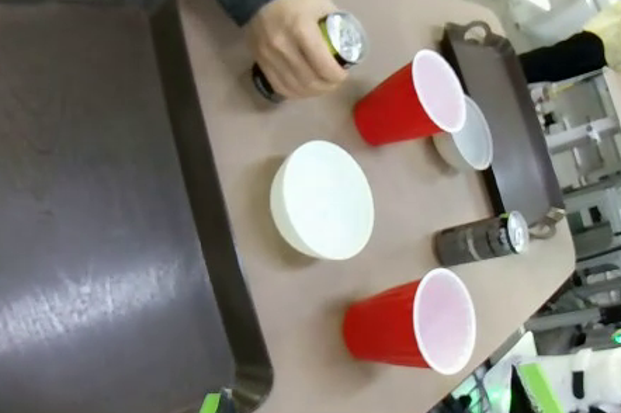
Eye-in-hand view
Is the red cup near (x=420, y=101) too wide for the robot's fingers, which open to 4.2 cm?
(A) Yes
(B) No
A
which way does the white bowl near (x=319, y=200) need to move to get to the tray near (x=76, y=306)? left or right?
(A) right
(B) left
B
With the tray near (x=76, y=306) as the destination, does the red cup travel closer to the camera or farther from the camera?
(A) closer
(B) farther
A
